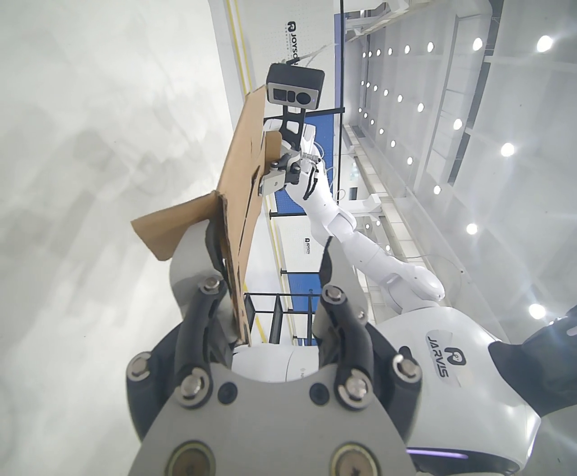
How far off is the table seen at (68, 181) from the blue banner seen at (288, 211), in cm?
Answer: Approx. 341.1cm
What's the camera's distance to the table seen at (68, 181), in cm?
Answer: Approx. 18.8cm
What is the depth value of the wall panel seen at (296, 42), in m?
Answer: Approx. 2.199m
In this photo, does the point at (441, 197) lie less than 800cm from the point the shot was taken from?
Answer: Yep
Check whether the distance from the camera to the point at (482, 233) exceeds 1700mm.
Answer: Yep
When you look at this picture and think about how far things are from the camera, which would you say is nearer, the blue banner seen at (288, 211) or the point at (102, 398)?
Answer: The point at (102, 398)
